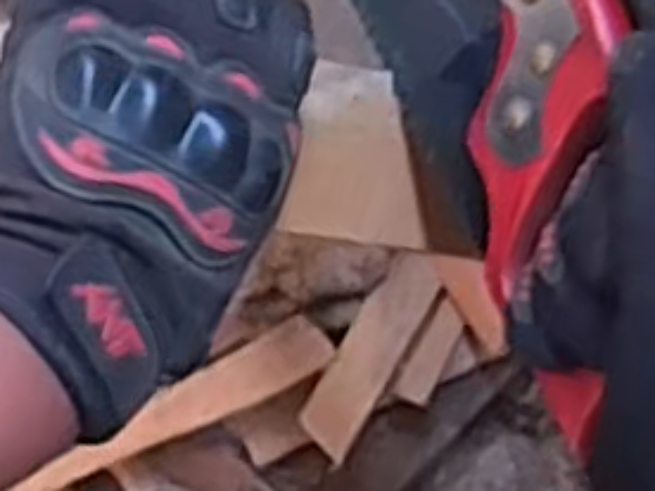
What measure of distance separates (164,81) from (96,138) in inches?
1.06

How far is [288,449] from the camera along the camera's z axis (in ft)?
2.94

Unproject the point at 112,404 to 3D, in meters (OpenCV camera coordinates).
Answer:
(-0.059, 0.044, 0.414)

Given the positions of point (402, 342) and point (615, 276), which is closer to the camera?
point (615, 276)

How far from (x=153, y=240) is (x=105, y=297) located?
2.3 centimetres

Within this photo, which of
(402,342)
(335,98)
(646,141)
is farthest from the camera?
(402,342)

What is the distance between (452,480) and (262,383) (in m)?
0.14

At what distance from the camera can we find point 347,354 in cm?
86.8

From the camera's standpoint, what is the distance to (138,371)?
42.0cm

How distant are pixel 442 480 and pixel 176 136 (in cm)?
52.7

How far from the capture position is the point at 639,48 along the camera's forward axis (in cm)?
40.5

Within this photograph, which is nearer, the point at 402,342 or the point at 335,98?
the point at 335,98

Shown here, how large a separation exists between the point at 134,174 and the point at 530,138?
12.1 cm

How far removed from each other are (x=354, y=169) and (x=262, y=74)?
76mm

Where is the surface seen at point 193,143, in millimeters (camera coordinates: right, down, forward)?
(-39, -29, 431)

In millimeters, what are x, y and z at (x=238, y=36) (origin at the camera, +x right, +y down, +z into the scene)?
(-27, -63, 454)

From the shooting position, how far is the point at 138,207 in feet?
1.39

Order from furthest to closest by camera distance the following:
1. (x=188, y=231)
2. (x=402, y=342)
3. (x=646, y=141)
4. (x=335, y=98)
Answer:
(x=402, y=342), (x=335, y=98), (x=188, y=231), (x=646, y=141)

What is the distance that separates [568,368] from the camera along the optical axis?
1.401ft

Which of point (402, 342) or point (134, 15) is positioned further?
point (402, 342)

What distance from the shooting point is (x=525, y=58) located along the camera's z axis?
1.503 ft

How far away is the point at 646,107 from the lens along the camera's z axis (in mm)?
394

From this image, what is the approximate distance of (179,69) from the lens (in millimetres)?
434
